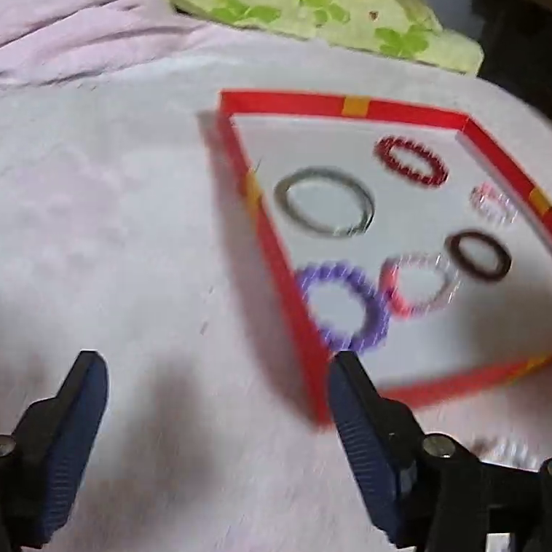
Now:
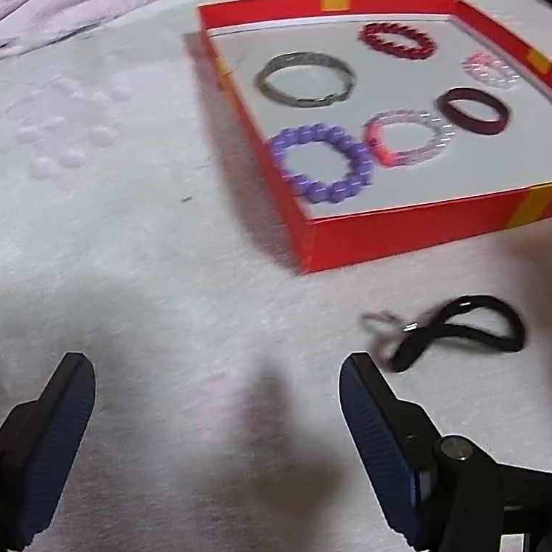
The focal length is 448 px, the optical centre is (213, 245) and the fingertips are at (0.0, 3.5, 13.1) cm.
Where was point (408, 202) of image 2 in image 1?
[421, 365]
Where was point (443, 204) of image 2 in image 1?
[451, 371]
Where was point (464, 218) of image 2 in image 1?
[469, 387]
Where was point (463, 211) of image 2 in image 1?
[470, 383]
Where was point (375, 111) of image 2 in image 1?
[392, 250]
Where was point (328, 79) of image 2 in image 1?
[348, 204]
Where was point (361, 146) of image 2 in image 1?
[379, 292]
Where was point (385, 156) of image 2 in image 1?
[401, 307]
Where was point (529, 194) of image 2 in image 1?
[527, 365]
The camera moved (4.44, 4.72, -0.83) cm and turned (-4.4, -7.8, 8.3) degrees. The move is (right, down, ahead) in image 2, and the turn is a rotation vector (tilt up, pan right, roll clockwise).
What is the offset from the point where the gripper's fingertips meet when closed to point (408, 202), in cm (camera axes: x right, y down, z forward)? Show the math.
Match in image 1: (421, 365)
Lens distortion: too large to triangulate
Depth ≈ 20.7 cm
Right of the camera ≈ 9.7 cm
Down from the camera ≈ -2.1 cm
Offset = (right, down, depth) - fingertips = (9.7, -2.1, 20.7) - (0.0, 3.5, 13.1) = (9.7, -5.6, 7.6) cm
Between the fingers? no
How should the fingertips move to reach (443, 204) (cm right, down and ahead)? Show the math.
Match in image 1: (451, 371)
Lens distortion: too large to triangulate
Depth ≈ 16.8 cm
Right of the camera ≈ 9.5 cm
Down from the camera ≈ -1.7 cm
Offset = (right, down, depth) - fingertips = (9.5, -1.7, 16.8) - (0.0, 3.5, 13.1) = (9.5, -5.2, 3.7) cm
Between the fingers? no
